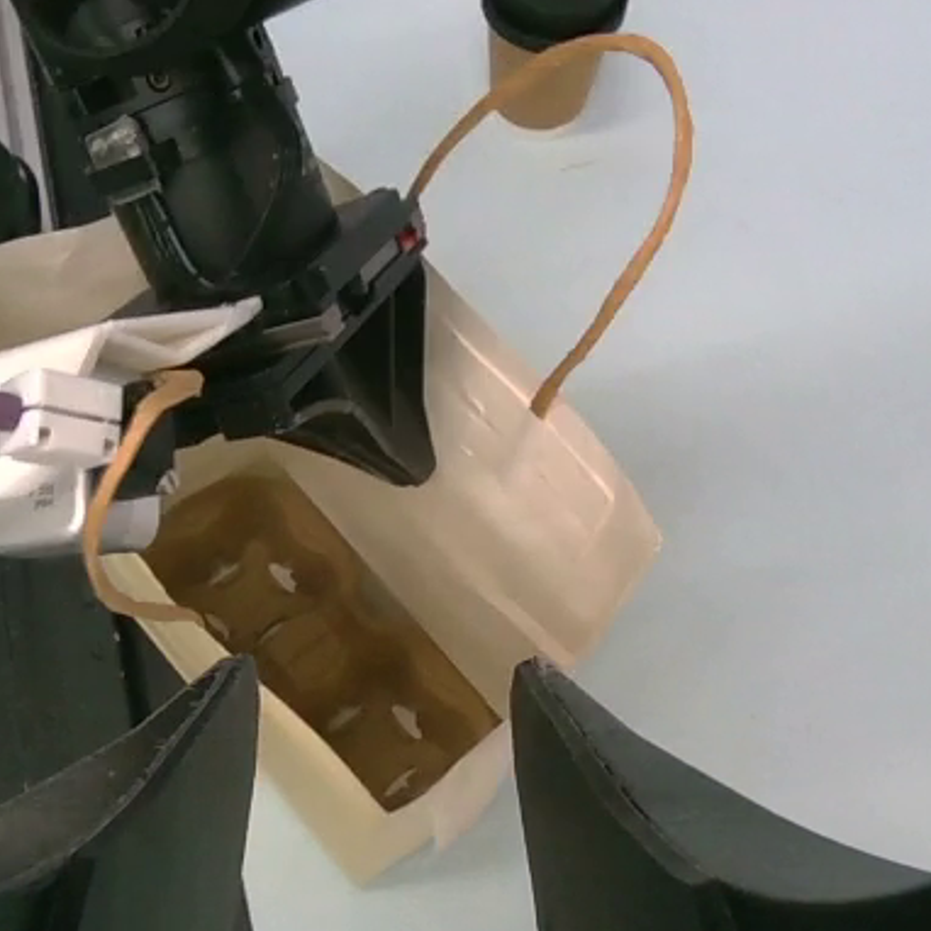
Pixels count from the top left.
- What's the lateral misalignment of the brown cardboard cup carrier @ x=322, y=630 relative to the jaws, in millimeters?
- Left 34 mm.
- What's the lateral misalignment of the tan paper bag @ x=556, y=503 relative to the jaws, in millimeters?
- Right 58 mm.
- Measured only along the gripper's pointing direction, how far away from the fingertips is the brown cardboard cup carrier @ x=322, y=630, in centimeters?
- 20.9 cm.
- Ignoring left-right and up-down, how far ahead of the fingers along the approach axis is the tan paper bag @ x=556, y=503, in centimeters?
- 14.1 cm.
